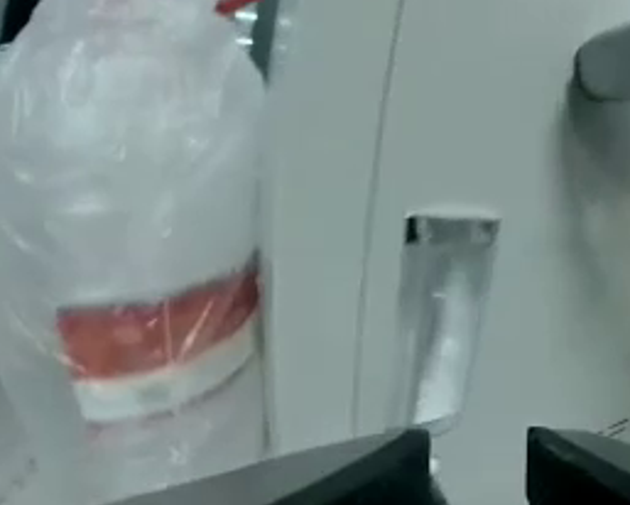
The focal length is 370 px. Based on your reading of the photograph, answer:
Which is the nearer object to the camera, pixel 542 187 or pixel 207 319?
pixel 542 187

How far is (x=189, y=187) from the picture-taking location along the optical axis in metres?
0.242

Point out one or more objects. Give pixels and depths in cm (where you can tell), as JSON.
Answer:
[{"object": "shut locker door", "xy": [518, 45]}, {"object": "metal hasp", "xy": [447, 297], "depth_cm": 13.6}]

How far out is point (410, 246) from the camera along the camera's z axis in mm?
127

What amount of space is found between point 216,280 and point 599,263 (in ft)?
0.816

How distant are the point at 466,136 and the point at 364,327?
7.7 centimetres

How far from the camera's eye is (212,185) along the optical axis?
0.254 m

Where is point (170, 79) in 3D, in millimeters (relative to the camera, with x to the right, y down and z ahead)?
(-90, -99, 223)

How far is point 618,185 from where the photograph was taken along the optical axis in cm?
13.6

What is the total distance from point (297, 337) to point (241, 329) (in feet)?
0.642

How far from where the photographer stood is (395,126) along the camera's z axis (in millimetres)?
115

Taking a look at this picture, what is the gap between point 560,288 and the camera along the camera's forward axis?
0.147 m

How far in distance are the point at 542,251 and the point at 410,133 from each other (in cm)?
8.0

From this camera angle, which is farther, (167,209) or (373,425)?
(167,209)

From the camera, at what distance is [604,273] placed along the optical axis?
0.151 meters

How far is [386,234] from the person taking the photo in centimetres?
12.5

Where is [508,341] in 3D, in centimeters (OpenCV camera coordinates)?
(8.5, 4.2, 15.0)

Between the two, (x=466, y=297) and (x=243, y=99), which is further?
(x=243, y=99)
